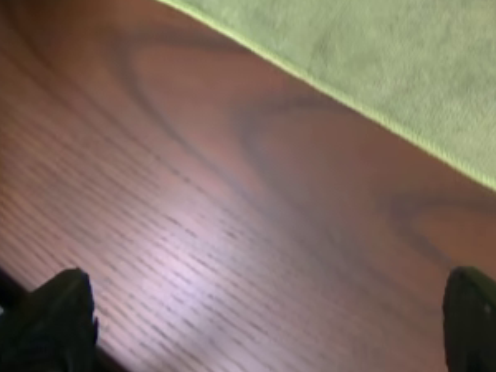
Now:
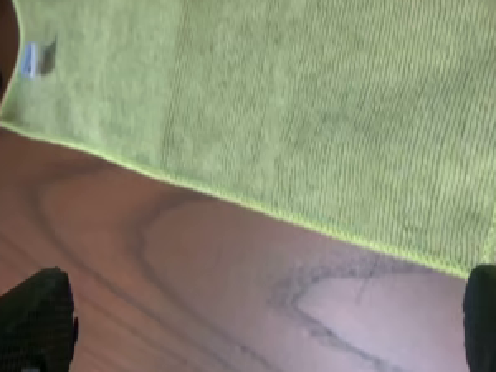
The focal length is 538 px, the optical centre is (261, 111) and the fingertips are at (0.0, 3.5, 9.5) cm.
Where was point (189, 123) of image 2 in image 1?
[347, 39]
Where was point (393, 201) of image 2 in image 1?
out of view
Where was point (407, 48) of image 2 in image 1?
out of view
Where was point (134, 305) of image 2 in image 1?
[224, 180]
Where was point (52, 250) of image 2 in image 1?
[134, 107]
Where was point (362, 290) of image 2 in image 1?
[478, 220]
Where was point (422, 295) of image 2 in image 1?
out of view
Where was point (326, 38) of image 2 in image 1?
out of view
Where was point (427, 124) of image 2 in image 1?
out of view
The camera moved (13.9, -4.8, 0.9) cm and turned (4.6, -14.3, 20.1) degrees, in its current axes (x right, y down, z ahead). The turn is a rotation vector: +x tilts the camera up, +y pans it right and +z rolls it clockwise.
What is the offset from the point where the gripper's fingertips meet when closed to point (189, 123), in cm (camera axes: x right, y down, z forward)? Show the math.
Match in image 1: (347, 39)
Lens distortion: small
Without the rotation = (347, 39) rotated by (-4.6, 14.3, -20.1) degrees = (464, 28)
Shift in x = 464 - 189 = 275 px
Pixels from centre = 464 - 261 = 203 px
Depth = (focal length · move right - pixels from centre · move ahead) / shift = (538 · 13.9 - 203 · 0.9) / 275 = (7478.2 - 182.7) / 275 = 7295.5 / 275 = 26.5 cm
Right of the camera = (x - centre x) · depth / focal length = (189 - 261) · 26.5 / 538 = -3.5 cm
Down from the camera = (y - centre y) · depth / focal length = (123 - 111) · 26.5 / 538 = 0.6 cm
Offset = (right, down, depth) - fingertips = (-3.5, 0.6, 26.5) - (0.0, 3.5, 9.5) = (-3.5, -2.9, 17.0) cm
Would the fingertips close on that exact spot? no
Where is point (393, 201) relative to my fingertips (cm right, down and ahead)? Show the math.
Match in image 1: out of view, so can't triangulate
Depth ≈ 20.4 cm
Right of the camera = (x - centre x) · depth / focal length = (393 - 261) · 20.4 / 538 = 5.0 cm
Down from the camera = (y - centre y) · depth / focal length = (201 - 111) · 20.4 / 538 = 3.4 cm
Offset = (right, down, depth) - fingertips = (5.0, 3.4, 20.4) - (0.0, 3.5, 9.5) = (5.0, -0.1, 10.9) cm
Would the fingertips close on that exact spot? no
